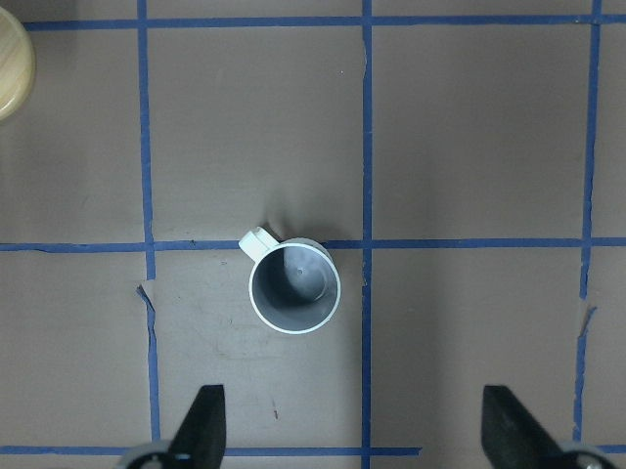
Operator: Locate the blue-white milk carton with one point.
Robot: Blue-white milk carton not found.
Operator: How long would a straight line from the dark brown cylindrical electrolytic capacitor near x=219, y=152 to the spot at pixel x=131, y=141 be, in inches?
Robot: Not found.
Operator: Does this frame include the white ceramic mug? Reply YES or NO.
Robot: YES.
Operator: What is the distance between the camera and the spot at pixel x=439, y=142, in inches?
Robot: Roughly 19.2 in.
